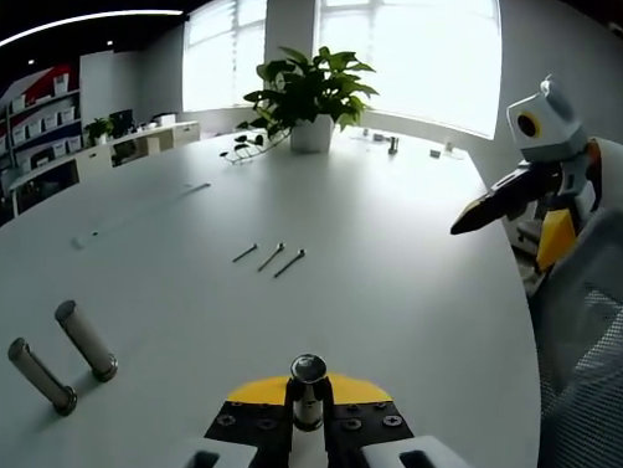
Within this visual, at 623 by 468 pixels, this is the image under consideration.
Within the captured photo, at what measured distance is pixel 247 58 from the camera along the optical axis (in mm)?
2710

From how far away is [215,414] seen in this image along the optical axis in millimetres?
127

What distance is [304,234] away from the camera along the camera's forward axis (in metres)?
0.335

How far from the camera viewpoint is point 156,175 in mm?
598

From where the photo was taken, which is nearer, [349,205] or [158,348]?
[158,348]

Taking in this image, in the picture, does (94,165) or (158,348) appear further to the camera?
(94,165)

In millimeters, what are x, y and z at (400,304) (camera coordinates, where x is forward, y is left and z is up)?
(227, -82, -64)

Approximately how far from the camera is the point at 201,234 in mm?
324

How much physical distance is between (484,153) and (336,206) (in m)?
2.135

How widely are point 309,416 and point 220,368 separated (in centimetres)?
8.1

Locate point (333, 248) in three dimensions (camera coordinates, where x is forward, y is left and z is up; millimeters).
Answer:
(307, -25, -17)

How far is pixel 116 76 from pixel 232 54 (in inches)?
111.92

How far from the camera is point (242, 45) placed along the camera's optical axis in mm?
2648

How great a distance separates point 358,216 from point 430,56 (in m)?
2.302

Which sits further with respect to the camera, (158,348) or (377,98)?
(377,98)

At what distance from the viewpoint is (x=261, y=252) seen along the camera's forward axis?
291 millimetres

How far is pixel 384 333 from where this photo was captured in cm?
19.7

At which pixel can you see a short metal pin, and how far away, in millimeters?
(308, 373), 95 millimeters
